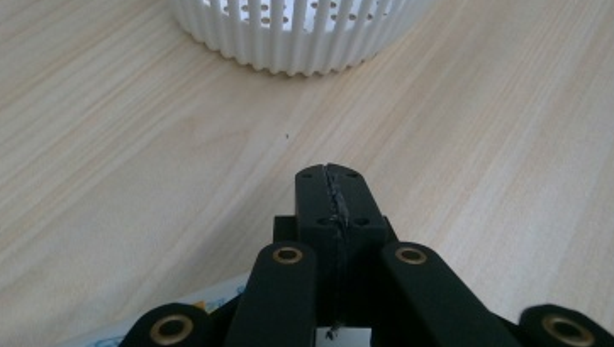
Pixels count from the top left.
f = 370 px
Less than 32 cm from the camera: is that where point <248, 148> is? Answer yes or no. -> Yes
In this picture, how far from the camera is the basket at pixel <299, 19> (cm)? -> Roughly 12.7 cm from the viewpoint.
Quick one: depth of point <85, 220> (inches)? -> I'd estimate 5.2 in.
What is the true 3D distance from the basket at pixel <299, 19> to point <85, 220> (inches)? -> I'd say 4.2 in.
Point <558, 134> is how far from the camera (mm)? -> Point <558, 134> sits about 170 mm away.
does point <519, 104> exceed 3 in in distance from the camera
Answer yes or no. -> Yes
